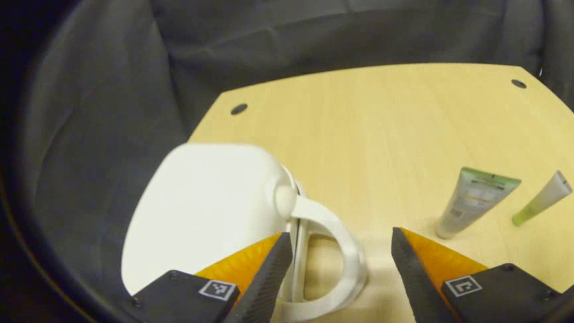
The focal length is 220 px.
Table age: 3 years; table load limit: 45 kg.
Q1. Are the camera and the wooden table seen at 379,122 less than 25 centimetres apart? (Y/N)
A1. N.

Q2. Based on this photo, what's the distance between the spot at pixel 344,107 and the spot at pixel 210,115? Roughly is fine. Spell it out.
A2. Forty-nine centimetres.

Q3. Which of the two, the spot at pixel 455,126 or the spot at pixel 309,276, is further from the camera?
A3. The spot at pixel 455,126.

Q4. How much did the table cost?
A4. I can't tell the table's price from the photo.

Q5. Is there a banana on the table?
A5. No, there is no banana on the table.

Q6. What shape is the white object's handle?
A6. Curved, like a C

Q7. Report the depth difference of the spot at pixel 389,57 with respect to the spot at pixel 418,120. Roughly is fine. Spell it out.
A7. Thirty-two centimetres.

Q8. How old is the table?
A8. 3 years

